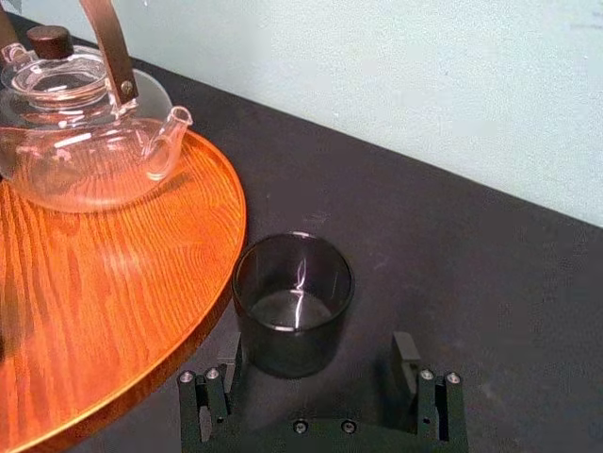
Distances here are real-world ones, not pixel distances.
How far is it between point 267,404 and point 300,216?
156 mm

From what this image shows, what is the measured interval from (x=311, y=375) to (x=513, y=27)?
290 mm

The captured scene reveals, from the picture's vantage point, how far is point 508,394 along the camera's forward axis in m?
0.215

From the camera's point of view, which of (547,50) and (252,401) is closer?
(252,401)

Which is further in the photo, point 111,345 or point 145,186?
point 145,186

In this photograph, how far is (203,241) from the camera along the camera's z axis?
28.8 centimetres

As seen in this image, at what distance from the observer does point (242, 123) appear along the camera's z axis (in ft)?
1.390

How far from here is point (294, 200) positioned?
0.330 meters

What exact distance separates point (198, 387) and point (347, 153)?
29.1cm

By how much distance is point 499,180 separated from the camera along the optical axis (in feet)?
1.163

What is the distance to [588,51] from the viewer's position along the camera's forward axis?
263 mm

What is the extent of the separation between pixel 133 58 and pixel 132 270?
1.364ft

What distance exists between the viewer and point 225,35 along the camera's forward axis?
0.428 meters

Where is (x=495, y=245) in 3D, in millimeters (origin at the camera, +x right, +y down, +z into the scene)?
(156, 11, 300)

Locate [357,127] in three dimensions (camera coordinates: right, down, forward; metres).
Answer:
(0.059, -0.114, 0.406)

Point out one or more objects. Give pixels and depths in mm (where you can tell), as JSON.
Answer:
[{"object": "round wooden tray", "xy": [105, 283], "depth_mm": 257}, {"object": "dark smoky glass", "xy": [291, 304]}]

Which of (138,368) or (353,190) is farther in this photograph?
(353,190)

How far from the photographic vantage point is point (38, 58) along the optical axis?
264mm
